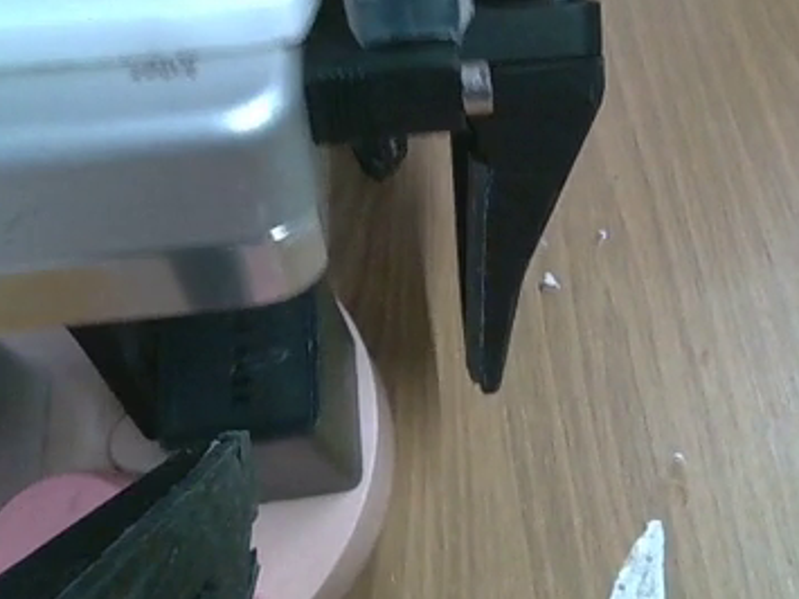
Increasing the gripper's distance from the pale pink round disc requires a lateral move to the right.
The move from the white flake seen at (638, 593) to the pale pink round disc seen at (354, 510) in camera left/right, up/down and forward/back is 6.1cm left, 2.5cm up and 1.6cm back.
